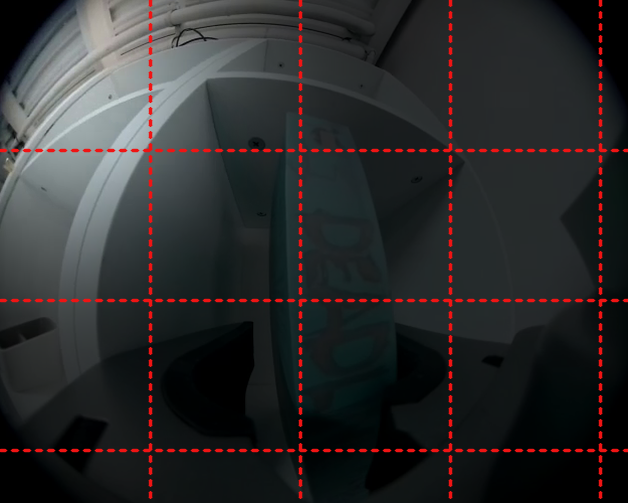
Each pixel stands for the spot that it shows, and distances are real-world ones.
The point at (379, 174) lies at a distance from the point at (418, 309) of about 192 mm.
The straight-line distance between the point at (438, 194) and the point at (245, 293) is 320 mm.
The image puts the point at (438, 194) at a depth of 159 mm.
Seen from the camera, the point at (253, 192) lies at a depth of 167 mm.
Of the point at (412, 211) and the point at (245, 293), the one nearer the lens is the point at (412, 211).
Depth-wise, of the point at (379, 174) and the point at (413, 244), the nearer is the point at (379, 174).
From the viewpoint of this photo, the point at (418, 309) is 190 mm away.
